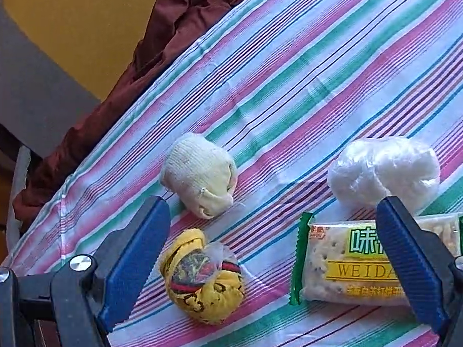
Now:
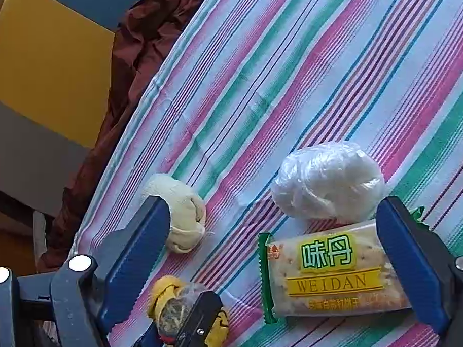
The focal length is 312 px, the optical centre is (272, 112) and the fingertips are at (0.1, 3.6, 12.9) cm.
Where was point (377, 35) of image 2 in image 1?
[446, 55]
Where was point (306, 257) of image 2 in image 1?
[353, 241]
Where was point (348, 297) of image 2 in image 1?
[389, 286]
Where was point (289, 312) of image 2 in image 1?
[320, 295]
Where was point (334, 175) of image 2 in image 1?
[403, 167]
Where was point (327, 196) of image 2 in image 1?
[388, 185]
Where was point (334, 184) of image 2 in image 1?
[400, 175]
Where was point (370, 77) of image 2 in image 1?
[436, 91]
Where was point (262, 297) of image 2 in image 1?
[291, 277]
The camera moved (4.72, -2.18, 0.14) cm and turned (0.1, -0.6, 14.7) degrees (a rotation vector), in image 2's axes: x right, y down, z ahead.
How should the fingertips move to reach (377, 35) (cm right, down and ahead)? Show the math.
Match in image 1: (446, 55)
Lens distortion: too large to triangulate
Depth ~ 20.8 cm
Right of the camera ~ 7.4 cm
Down from the camera ~ -5.5 cm
From the fingertips = (right, down, depth) - fingertips = (7.4, -5.5, 20.8) - (0.1, 3.6, 12.9) = (7.3, -9.1, 7.9) cm
Between the fingers? no
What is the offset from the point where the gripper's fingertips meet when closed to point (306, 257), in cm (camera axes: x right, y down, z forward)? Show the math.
Match in image 1: (353, 241)
Lens distortion: too large to triangulate
Depth ~ 16.3 cm
Right of the camera ~ 1.9 cm
Down from the camera ~ 8.2 cm
From the fingertips = (right, down, depth) - fingertips = (1.9, 8.2, 16.3) - (0.1, 3.6, 12.9) = (1.8, 4.6, 3.4) cm
Between the fingers? no
